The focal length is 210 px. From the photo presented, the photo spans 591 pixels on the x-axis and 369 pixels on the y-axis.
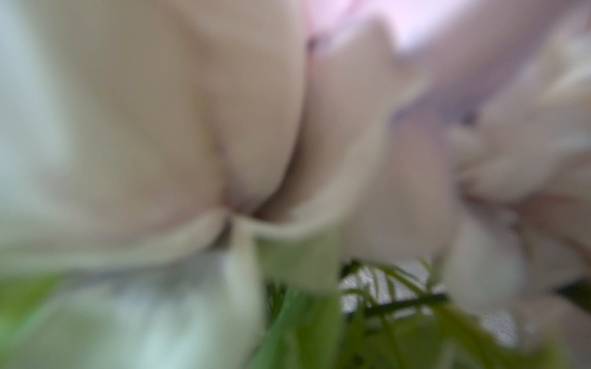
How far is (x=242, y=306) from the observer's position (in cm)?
5.7

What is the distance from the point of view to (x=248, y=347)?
5.6 cm

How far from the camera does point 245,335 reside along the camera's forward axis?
0.06m

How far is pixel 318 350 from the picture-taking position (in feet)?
0.22

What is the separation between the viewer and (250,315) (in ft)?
0.18

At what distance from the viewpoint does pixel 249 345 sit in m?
0.06

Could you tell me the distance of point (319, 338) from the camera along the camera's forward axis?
2.68 inches

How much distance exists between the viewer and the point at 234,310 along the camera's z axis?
57mm
